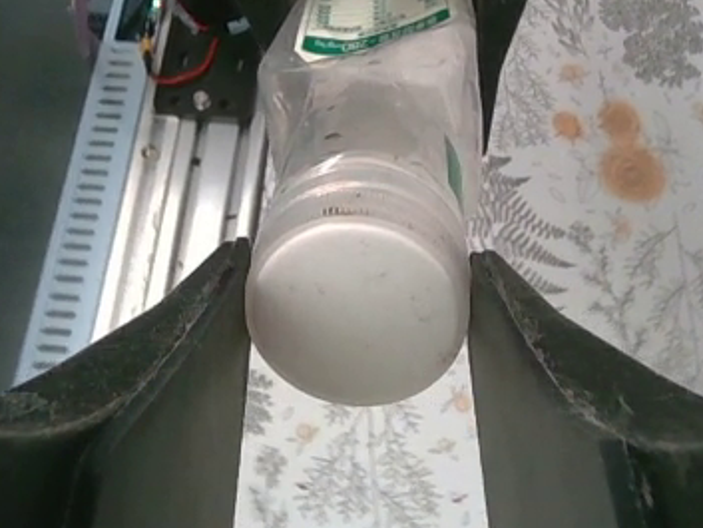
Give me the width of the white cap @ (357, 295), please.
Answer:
It's about 4 cm across.
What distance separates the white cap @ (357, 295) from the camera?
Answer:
I'd estimate 13 cm.
